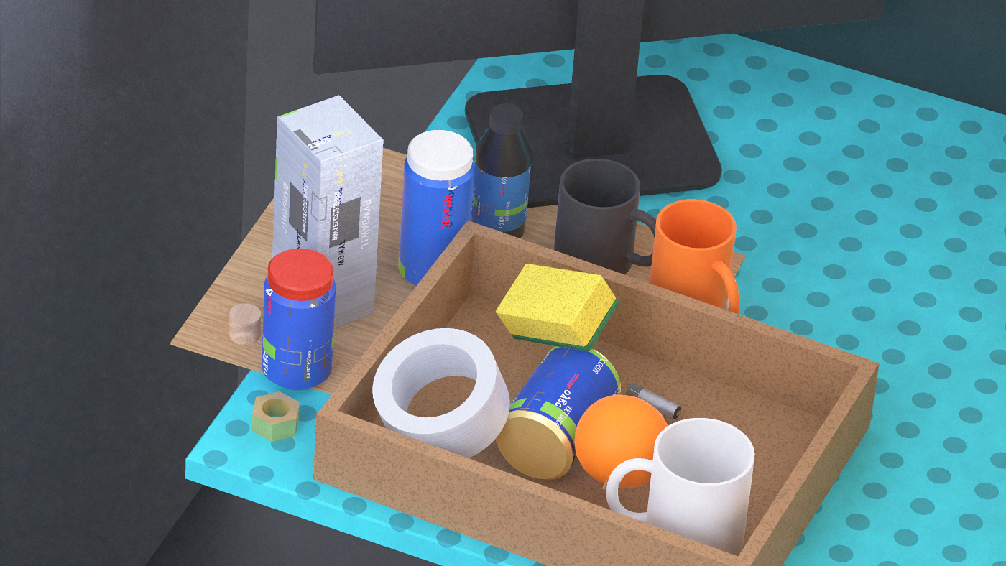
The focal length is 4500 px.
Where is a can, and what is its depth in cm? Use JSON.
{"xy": [554, 411], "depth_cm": 386.2}
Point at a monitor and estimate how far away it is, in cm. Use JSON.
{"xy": [602, 75], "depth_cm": 417.7}
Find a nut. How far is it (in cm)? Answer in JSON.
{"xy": [277, 409], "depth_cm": 394.6}
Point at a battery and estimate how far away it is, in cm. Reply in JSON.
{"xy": [655, 401], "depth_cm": 396.9}
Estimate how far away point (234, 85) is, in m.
4.714
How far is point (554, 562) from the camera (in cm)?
381.8
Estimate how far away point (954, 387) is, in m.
4.036
